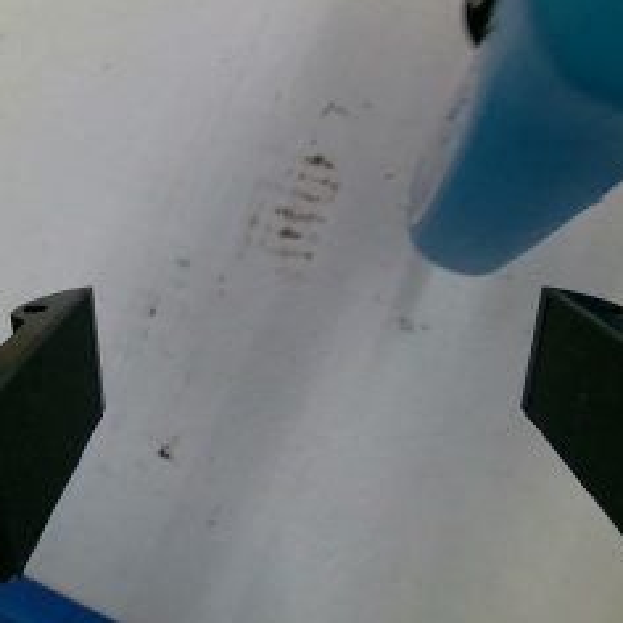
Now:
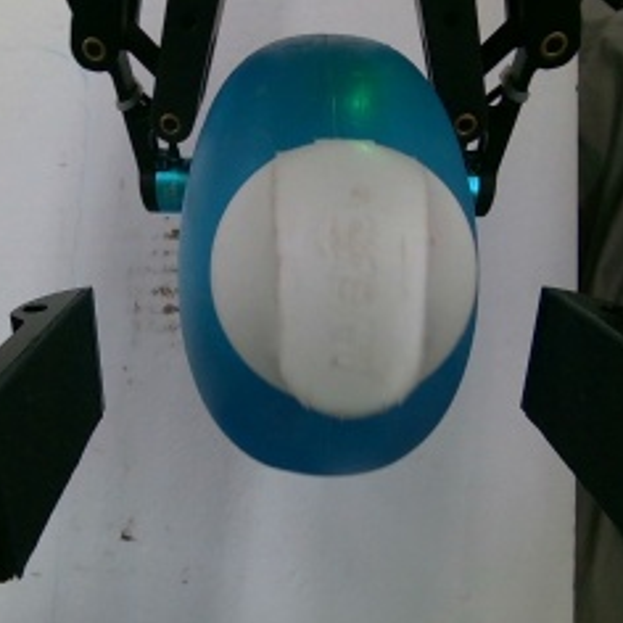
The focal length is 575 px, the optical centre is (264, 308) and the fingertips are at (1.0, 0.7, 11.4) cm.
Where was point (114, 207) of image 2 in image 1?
[263, 116]
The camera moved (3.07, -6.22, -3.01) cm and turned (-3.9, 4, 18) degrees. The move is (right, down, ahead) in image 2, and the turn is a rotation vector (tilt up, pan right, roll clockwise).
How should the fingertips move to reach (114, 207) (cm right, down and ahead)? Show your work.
Same point in image 1: (263, 116)
Lens distortion: small
With the camera's turn undone = (263, 116) rotated by (3.9, -4, -18) degrees = (155, 87)
Shift in y = 87 − 207 = -120 px
Pixels from centre = 87 − 308 = -221 px
Depth = (focal length × move down − pixels from centre × move ahead) / shift = (575 × (-6.22) − (-221) × (-3.01)) / (-120) = (-3576.5 − 665.21) / (-120) = -4241.71 / (-120) = 35.3 cm
Right of the camera = (x − centre x) × depth / focal length = (114 − 264) × 35.3 / 575 = -9.2 cm
Down from the camera = (y − centre y) × depth / focal length = (207 − 308) × 35.3 / 575 = -6.2 cm
From the fingertips = (right, down, depth) − fingertips = (-9.2, -6.2, 35.3) − (1.0, 0.7, 11.4) = (-10.2, -6.9, 23.9) cm
If I closed now, would that point be between the fingertips? no
